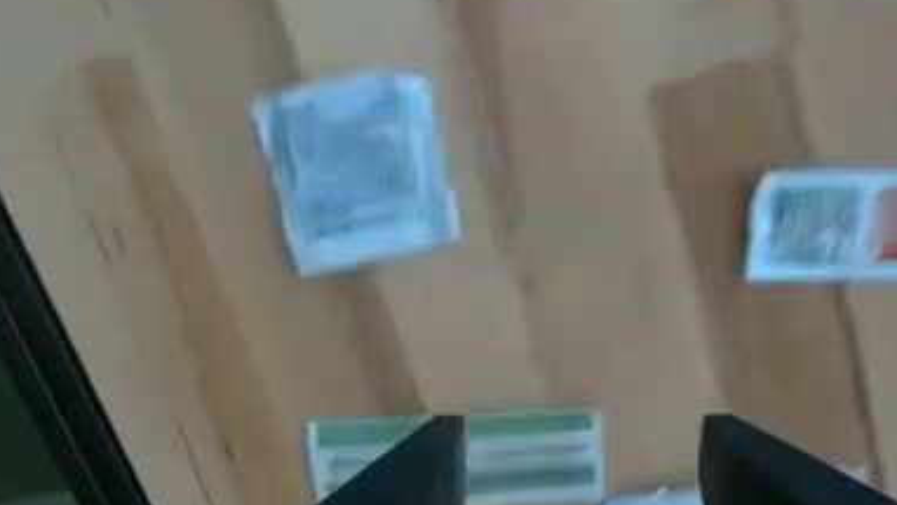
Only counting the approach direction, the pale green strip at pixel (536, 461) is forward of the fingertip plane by 11 cm.
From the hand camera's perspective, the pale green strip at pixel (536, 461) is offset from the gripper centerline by 7 cm down.
